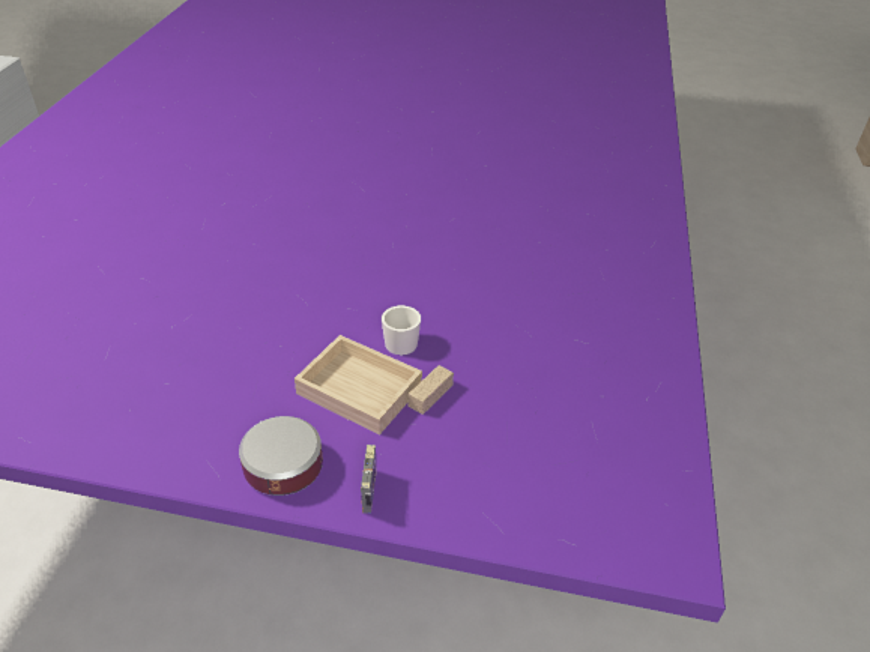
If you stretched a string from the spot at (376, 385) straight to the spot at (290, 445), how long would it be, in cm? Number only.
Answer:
14.7
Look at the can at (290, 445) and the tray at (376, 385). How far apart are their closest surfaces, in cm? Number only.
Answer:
4.8
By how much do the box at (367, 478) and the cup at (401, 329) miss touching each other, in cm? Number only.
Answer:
17.7
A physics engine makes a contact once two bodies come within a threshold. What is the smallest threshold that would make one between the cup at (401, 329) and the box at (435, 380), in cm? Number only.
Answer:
5.2
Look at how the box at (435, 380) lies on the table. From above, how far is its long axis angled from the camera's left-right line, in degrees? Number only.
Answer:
54
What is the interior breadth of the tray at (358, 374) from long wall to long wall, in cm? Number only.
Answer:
7.9
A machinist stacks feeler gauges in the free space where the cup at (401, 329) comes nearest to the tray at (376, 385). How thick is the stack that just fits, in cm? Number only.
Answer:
2.7
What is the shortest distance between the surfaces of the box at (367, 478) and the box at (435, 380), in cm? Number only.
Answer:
9.4
